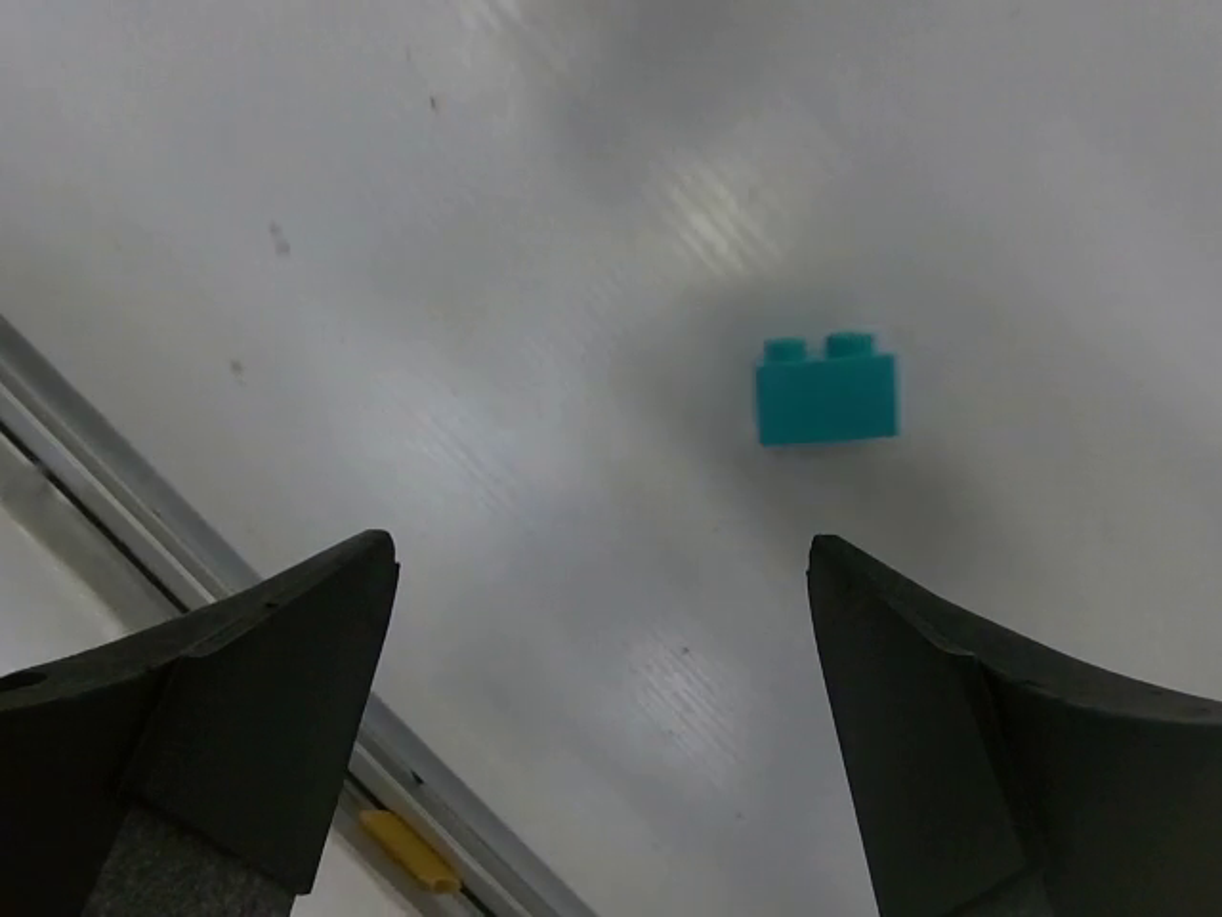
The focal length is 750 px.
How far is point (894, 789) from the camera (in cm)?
10.0
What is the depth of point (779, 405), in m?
0.171
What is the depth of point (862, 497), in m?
0.203
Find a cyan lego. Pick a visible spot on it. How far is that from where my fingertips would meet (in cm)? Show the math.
Where the fingertips would meet: pixel (598, 549), depth ≈ 14.9 cm
Cyan lego: pixel (833, 396), depth ≈ 16.9 cm
Ahead = object depth − fingertip depth = 16.9 − 14.9 = 2.0 cm
Right of the fingertips ≈ 5.2 cm
Down from the fingertips ≈ -3.2 cm
Total distance = √(ahead² + right² + down²) = √(2.0² + 5.2² + (-3.2)²) = 6.4 cm
